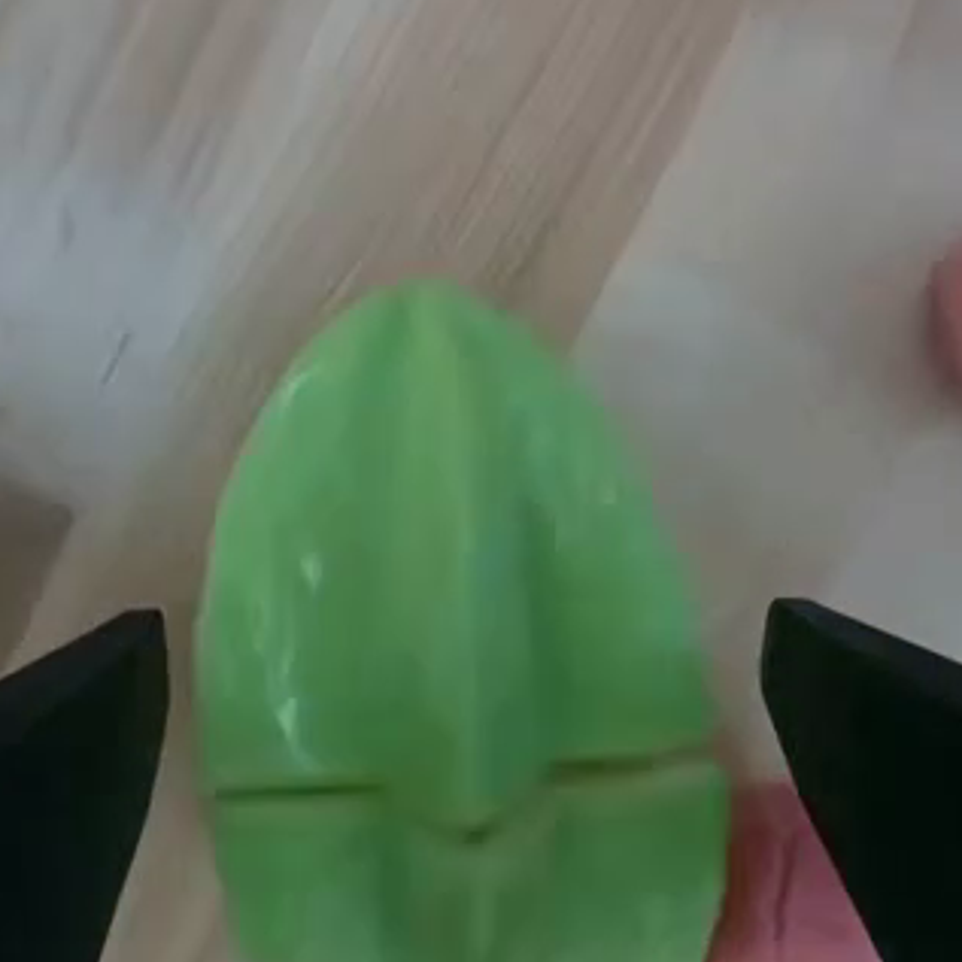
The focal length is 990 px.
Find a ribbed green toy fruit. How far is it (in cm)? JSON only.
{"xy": [465, 784], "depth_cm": 8.3}
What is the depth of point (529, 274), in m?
0.119
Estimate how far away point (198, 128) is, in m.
0.114
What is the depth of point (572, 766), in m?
0.088
